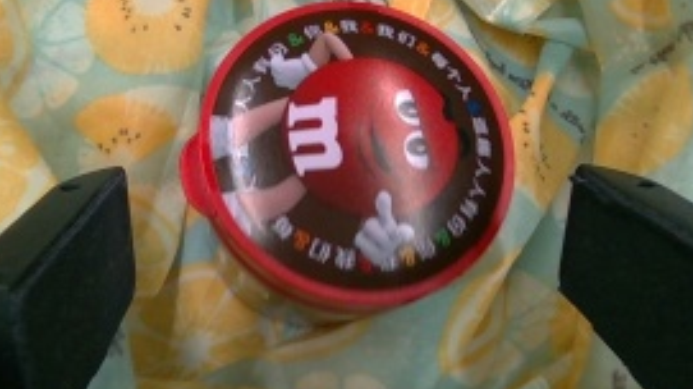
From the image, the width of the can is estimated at 6 centimetres.
